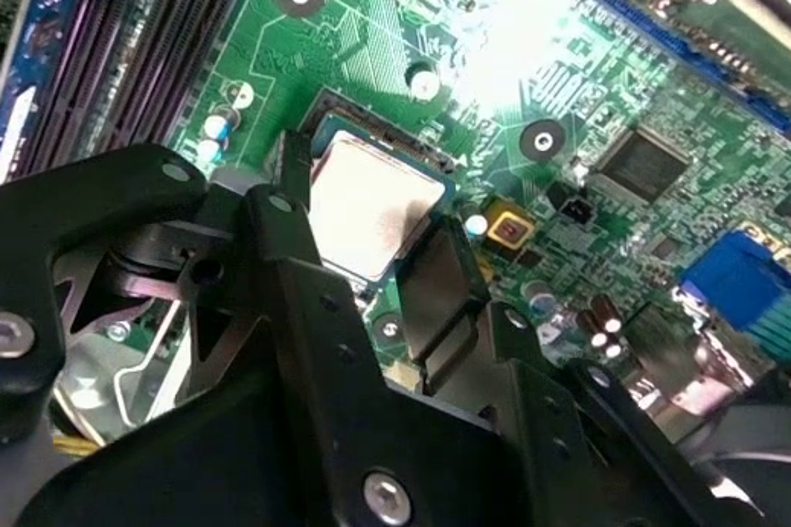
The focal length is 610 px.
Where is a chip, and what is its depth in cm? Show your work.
Position in the image: (642, 165)
Edge pixels: (623, 192), (662, 140)
Span in pixels = sqrt((662 - 623)**2 + (192 - 140)**2) = 65 px
Actual span ~ 1.7 cm
Depth = focal length * actual span / span in pixels = 610 * 1.7 / 65 = 16.0 cm
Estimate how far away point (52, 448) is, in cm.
6.7
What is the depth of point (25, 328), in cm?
6.7
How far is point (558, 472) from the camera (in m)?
0.080
